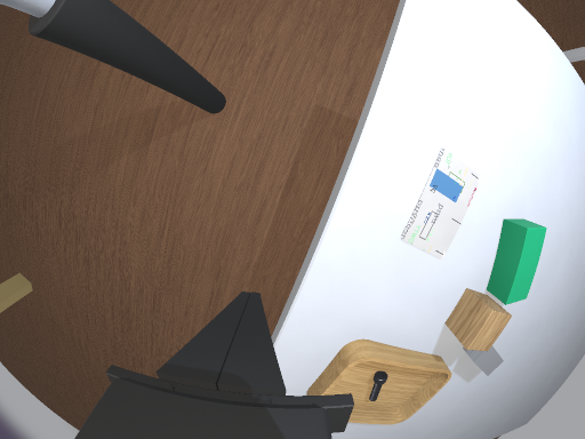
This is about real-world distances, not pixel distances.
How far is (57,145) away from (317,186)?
1.37 m

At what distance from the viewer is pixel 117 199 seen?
36.83 inches

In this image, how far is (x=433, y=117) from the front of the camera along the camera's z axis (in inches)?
6.64

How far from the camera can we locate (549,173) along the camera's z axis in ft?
0.58

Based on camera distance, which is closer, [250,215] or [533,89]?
[533,89]

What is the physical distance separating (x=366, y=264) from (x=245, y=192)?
2.593 ft

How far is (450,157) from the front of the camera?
0.18 m

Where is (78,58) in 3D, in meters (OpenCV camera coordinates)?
(-1.115, -0.835, 0.745)

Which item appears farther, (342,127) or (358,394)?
(342,127)

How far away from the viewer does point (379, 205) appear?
0.612 ft

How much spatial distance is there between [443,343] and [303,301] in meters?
0.18

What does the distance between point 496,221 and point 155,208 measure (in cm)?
109.5

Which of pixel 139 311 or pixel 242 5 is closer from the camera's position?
pixel 242 5

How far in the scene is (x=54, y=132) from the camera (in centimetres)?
83.5

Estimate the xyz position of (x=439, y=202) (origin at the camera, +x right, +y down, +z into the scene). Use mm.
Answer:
(125, -14, 185)

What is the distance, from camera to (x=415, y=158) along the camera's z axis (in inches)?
6.98

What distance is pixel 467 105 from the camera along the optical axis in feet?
0.54

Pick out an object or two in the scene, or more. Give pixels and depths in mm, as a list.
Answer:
- block (477, 320): 176 mm
- card (441, 205): 186 mm
- bolt (378, 380): 216 mm
- tray (399, 384): 238 mm
